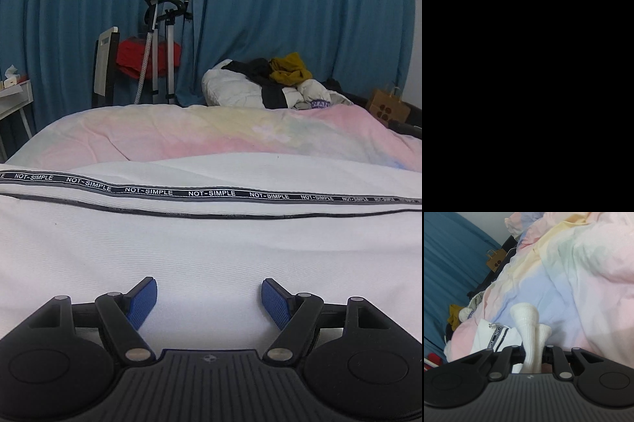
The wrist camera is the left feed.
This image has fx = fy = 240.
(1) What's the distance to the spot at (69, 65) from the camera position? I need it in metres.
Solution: Approximately 1.164 m.
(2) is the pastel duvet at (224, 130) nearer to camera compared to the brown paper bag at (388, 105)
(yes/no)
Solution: yes
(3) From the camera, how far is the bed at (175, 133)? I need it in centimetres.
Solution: Estimated at 39.6 cm.
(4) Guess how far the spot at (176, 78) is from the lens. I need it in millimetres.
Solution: Its depth is about 1346 mm.
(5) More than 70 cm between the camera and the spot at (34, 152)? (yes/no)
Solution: no
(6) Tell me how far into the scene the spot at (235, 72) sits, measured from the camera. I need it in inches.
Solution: About 46.7 in.
